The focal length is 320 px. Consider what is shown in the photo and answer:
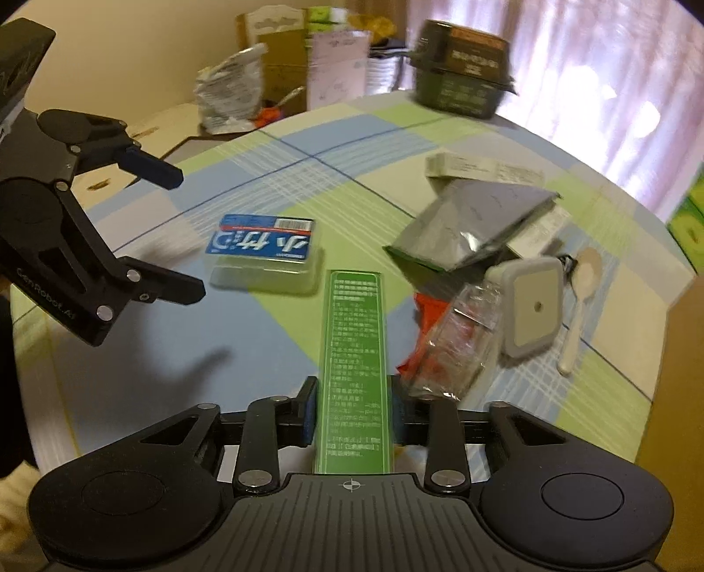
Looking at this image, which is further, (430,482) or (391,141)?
(391,141)

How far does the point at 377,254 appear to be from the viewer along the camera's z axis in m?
0.267

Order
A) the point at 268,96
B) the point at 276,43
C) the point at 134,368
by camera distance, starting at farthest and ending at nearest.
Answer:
the point at 268,96, the point at 276,43, the point at 134,368

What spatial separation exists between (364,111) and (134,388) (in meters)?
0.501

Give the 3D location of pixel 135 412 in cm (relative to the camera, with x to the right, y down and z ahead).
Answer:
(-13.4, 6.8, 16.8)

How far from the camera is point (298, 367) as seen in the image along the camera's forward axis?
19.9 centimetres

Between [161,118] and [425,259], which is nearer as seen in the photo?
[425,259]

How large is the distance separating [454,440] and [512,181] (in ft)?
0.998

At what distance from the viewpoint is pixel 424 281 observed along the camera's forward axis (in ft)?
0.828

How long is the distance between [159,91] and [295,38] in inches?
33.57

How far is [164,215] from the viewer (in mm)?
286

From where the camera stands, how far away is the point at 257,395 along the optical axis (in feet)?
0.608

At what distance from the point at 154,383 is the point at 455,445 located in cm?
18.8

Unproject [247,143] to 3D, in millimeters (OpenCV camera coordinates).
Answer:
(-135, -213, 386)

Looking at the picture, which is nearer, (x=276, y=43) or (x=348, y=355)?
(x=348, y=355)

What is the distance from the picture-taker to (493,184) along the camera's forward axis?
26.1 centimetres

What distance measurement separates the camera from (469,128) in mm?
471

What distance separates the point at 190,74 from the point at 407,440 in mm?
1833

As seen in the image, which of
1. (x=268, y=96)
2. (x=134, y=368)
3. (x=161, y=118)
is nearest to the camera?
(x=134, y=368)

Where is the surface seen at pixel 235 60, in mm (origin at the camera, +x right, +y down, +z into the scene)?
(-373, -795, 812)

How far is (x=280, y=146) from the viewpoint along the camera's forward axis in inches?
14.95

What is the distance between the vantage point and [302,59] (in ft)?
2.903

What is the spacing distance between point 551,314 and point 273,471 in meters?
0.213
